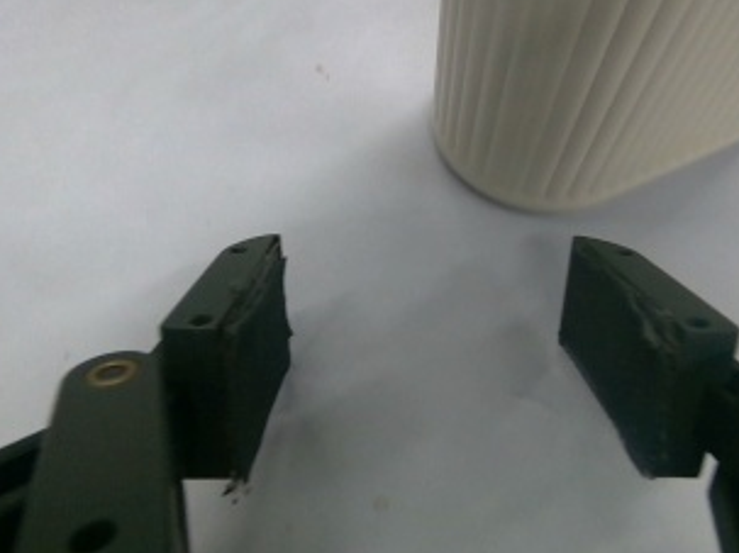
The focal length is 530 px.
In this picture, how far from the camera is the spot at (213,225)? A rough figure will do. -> 13 cm
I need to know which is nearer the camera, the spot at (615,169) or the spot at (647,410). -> the spot at (647,410)
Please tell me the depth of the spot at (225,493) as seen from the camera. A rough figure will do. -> 11 cm
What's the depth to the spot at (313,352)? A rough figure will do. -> 12 cm
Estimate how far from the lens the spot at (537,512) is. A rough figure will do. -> 10 cm
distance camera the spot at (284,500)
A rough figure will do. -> 10 cm
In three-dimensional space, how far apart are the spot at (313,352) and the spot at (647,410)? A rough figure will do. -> 7 cm
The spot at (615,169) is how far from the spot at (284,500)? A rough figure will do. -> 10 cm
